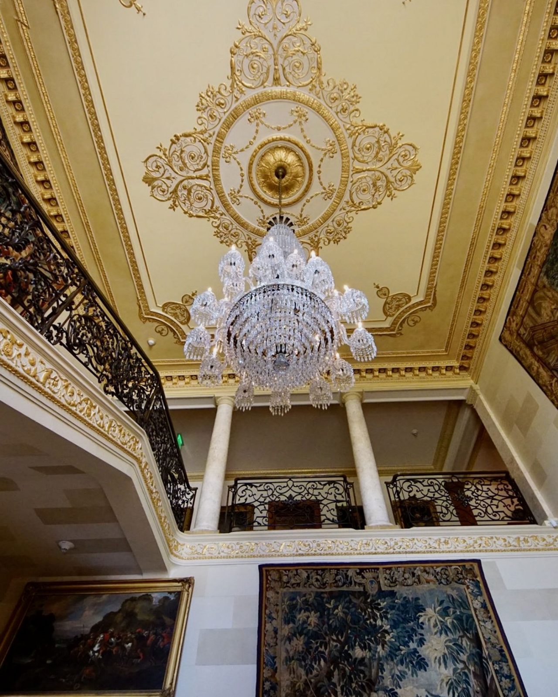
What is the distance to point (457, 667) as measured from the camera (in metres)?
3.16

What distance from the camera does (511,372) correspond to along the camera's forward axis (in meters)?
5.27

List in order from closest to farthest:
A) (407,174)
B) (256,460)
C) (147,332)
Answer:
(407,174) < (147,332) < (256,460)

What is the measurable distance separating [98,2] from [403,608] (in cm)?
655

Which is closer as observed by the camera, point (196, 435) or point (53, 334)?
point (53, 334)

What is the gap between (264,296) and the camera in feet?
11.2

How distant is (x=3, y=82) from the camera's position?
4191 mm

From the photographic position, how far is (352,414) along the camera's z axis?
19.5ft

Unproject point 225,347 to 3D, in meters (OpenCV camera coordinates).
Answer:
(-0.52, -0.01, 3.76)

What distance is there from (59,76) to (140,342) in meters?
3.64

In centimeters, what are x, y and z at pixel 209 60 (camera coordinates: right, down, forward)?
(-77, -319, 433)

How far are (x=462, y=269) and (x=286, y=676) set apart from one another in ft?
17.1

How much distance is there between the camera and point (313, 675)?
3156mm

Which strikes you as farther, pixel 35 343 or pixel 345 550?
pixel 345 550

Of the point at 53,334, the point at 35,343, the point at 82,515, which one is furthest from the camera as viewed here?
the point at 82,515

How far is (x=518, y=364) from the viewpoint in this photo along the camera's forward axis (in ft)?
16.7

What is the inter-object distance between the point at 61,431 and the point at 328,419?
5456 millimetres

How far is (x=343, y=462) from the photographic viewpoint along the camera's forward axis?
767cm

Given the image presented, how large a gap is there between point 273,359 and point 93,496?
183cm

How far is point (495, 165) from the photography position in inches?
186

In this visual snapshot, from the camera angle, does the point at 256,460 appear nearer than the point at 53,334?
No

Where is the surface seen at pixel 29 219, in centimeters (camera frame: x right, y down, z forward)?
(-149, -77, 233)

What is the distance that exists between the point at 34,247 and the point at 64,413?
1.00 meters
